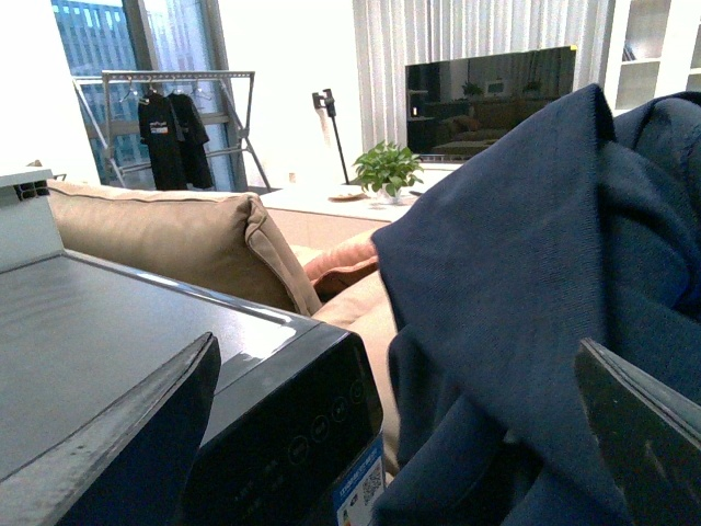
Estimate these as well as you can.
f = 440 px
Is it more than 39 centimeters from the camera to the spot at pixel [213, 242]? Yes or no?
yes
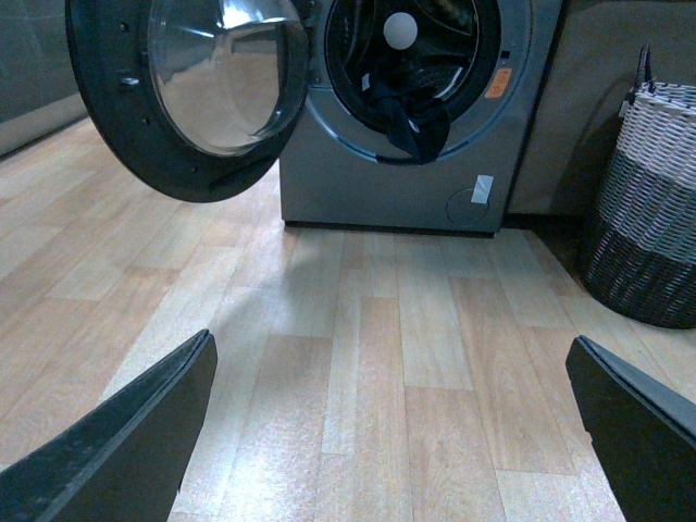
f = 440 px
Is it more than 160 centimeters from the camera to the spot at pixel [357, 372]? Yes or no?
no
